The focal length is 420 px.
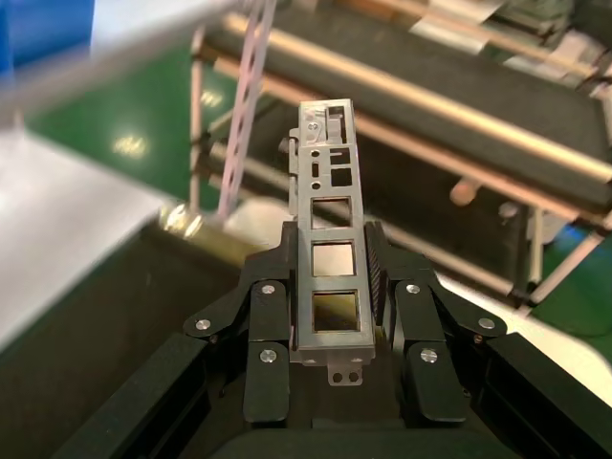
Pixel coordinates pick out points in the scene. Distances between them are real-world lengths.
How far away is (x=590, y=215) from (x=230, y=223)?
796 millimetres

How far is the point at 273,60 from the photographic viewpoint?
107.0cm

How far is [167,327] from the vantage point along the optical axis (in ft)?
1.513

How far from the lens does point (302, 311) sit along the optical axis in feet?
0.503

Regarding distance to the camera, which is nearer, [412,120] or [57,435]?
[57,435]

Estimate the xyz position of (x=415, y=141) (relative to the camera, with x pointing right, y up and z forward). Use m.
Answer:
(0.263, 0.212, 1.000)

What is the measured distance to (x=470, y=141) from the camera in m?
0.972

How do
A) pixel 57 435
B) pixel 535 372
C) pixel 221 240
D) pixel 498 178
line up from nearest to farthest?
pixel 535 372, pixel 57 435, pixel 221 240, pixel 498 178

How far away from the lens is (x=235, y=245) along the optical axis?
55.4cm

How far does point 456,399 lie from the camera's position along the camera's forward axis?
0.085 m

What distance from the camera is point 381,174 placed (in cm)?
145.9

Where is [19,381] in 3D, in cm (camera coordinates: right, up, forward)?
(-27.1, -14.4, 38.9)

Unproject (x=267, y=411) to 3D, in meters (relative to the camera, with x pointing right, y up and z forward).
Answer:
(-0.008, -0.037, 0.084)

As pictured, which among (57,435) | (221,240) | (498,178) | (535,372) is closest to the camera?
(535,372)

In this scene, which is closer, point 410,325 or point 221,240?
point 410,325

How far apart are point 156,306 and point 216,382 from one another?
1.294ft

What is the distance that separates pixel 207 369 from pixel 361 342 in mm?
61

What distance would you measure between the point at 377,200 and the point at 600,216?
629 mm

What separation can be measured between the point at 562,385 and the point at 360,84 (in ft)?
3.334

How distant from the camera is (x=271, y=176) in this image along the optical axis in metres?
1.387

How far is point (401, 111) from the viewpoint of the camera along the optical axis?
100.4 cm

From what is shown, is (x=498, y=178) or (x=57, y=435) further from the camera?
(x=498, y=178)

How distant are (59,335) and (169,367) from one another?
16.05 inches
